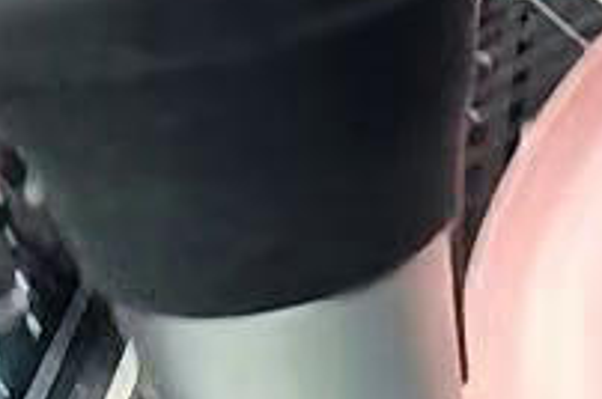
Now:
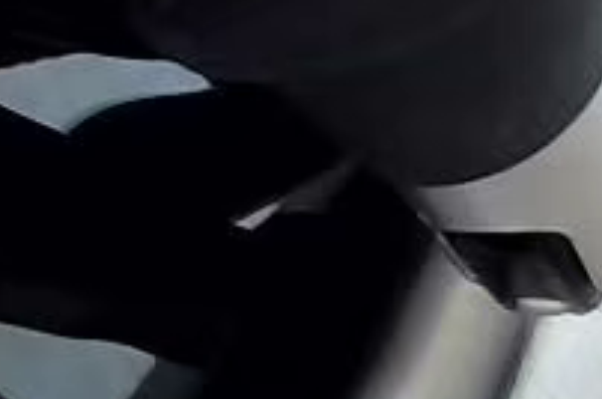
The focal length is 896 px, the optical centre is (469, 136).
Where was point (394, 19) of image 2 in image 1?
on the gripper
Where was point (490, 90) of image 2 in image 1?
on the gripper
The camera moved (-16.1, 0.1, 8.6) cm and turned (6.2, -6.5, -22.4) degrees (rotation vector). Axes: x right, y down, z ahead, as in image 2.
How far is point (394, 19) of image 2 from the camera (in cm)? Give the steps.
In image 1: it moves with the camera, so can't triangulate
Estimated depth ≈ 6.0 cm
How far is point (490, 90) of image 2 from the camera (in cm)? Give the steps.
In image 1: it moves with the camera, so can't triangulate
Estimated depth ≈ 7.1 cm
